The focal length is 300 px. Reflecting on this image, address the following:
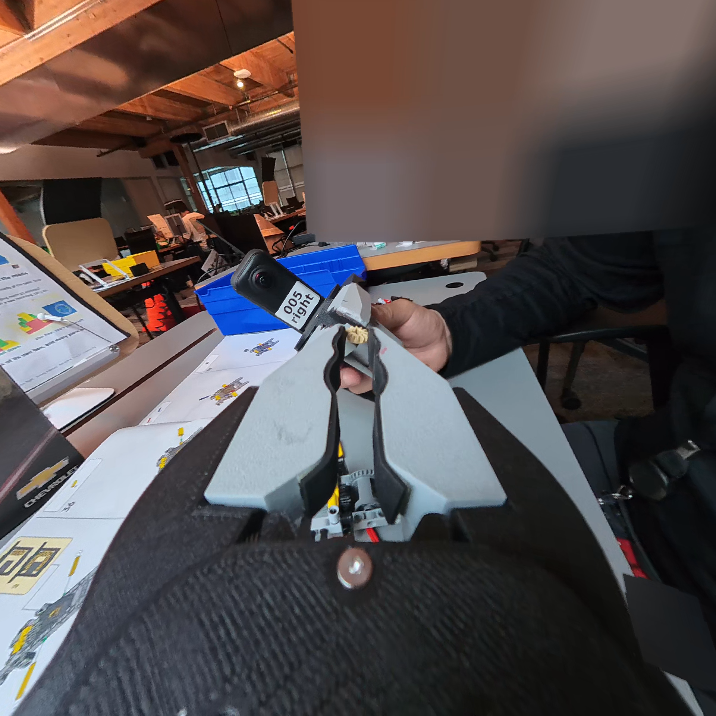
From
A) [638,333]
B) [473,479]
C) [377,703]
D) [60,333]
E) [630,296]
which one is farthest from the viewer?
[60,333]

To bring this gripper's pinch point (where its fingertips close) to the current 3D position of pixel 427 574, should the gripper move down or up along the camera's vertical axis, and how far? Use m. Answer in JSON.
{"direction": "down", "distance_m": 0.050}

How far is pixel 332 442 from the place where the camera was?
0.251 feet

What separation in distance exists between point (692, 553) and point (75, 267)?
7.724 feet

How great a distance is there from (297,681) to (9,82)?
653.5 centimetres

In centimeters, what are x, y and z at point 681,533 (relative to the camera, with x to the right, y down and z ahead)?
(23.3, 12.7, 21.7)

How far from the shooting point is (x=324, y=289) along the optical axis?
20.68 inches

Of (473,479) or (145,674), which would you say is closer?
(145,674)

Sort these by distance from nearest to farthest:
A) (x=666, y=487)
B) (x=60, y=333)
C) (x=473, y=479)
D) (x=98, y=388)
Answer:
(x=473, y=479) → (x=666, y=487) → (x=60, y=333) → (x=98, y=388)

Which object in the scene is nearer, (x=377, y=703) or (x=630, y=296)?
(x=377, y=703)

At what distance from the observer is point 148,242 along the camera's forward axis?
12.716 feet

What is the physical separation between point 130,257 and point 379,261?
207.9 centimetres

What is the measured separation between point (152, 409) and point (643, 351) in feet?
5.278

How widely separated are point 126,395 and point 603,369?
1.658 meters

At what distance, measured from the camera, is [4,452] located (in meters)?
0.273

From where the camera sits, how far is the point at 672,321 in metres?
0.234

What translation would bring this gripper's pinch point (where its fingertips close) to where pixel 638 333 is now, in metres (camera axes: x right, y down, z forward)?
(0.349, -0.016, 0.221)

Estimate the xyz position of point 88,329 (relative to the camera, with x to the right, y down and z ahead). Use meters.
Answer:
(-0.407, -0.044, 0.454)

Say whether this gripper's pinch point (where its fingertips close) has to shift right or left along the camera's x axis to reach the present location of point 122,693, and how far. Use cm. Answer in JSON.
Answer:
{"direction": "left", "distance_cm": 3.0}

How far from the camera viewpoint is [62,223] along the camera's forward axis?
1500 mm

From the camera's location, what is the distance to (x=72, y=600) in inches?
8.04

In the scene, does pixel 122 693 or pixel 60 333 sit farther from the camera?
pixel 60 333

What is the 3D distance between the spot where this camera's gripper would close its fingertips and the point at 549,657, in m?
0.127

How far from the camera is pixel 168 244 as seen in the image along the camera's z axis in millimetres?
4780

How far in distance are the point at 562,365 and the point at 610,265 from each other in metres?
1.276

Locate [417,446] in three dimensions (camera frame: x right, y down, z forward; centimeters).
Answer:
(1.5, 2.2, 7.6)

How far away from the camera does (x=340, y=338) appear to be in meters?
0.122
